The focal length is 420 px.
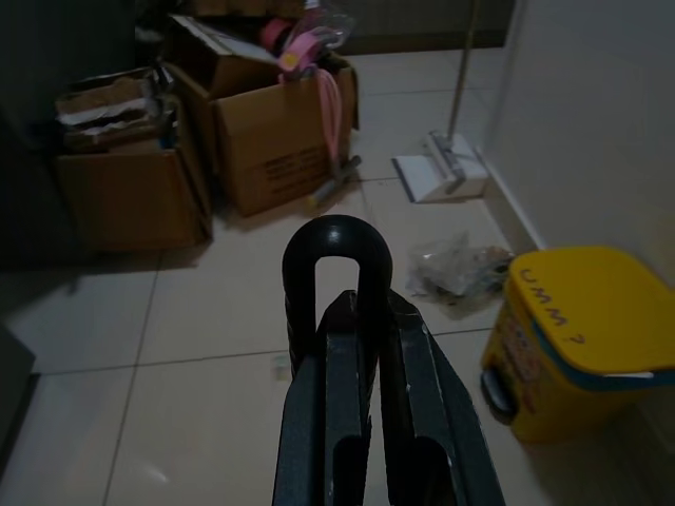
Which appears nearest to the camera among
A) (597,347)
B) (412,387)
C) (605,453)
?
(412,387)

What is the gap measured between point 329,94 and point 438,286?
52.0 cm

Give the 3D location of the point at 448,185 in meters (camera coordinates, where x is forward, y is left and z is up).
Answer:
(1.161, -0.305, 0.181)

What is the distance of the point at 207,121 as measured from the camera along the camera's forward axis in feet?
3.215

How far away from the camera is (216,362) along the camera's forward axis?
2.839ft

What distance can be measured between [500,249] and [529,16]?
516 millimetres

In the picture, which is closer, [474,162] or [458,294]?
[458,294]

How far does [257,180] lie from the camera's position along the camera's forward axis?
3.568 ft

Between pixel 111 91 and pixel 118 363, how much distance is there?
565 millimetres

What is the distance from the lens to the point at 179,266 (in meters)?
1.040

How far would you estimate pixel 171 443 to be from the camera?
2.506 feet

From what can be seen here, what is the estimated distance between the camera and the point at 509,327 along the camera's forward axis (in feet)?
2.293

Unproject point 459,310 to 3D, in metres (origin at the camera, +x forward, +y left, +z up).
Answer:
(0.945, -0.273, -0.133)

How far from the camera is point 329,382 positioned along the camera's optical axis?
0.072 meters

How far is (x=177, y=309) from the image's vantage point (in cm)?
95.1

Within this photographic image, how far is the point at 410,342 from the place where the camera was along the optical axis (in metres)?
0.080

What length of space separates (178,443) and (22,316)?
1.626 feet

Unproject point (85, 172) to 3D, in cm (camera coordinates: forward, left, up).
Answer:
(88.8, 53.1, 16.5)

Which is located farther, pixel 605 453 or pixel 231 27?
pixel 231 27

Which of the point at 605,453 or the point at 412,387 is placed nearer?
the point at 412,387

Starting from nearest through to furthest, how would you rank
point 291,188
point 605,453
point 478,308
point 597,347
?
point 597,347
point 605,453
point 478,308
point 291,188

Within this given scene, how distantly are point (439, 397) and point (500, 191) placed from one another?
1121mm

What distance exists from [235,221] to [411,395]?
3.678ft
